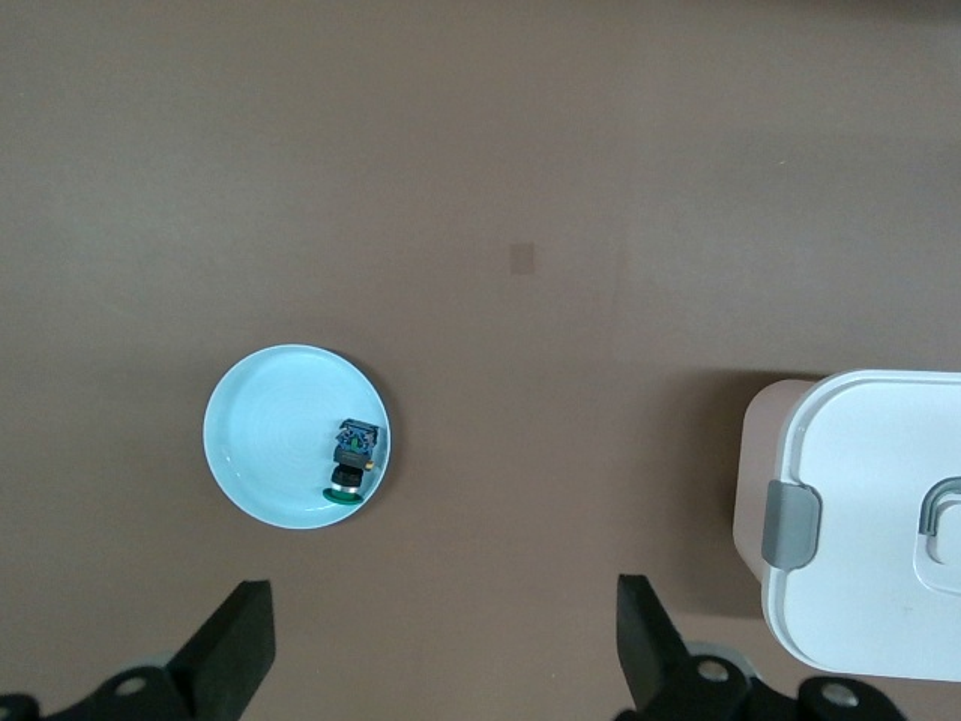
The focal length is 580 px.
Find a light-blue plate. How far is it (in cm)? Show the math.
Location: (278, 406)
Edge pixels: (297, 346), (297, 527)
Size in pixels = 527 - 346 = 181 px
Physical size ≈ 18.2 cm
Distance from the camera = focal length * physical size / size in pixels = 580 * 18.2 / 181 = 58.3 cm
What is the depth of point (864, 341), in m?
0.567
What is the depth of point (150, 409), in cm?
58.9
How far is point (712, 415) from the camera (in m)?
0.577
